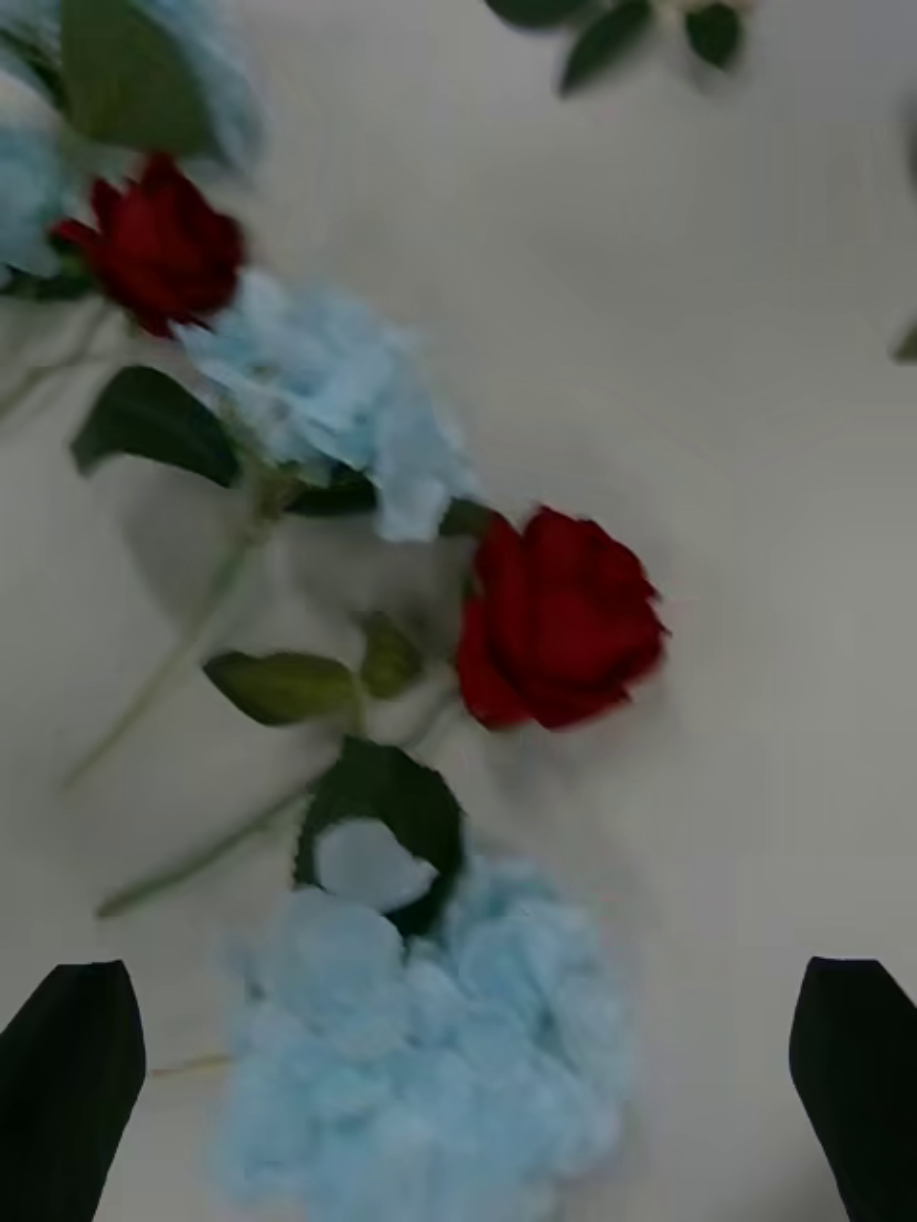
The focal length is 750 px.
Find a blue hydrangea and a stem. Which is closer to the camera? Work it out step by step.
Blue hydrangea: pixel (310, 379), depth ≈ 29.5 cm
Stem: pixel (234, 566), depth ≈ 38.7 cm
Compare the depths: 29.5 < 38.7
Closer: blue hydrangea
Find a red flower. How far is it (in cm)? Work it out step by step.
Location: (558, 621)
Endpoints: (560, 514), (560, 726)
Apparent size = 726 − 514 = 212 px
Real size ≈ 8.3 cm
Distance from the camera = focal length × real size ÷ apparent size = 750 × 8.3 ÷ 212 = 29.4 cm
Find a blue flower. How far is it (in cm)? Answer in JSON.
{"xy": [33, 201], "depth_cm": 44.6}
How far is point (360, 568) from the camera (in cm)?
36.5
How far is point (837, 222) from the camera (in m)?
0.327
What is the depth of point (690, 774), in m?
0.305
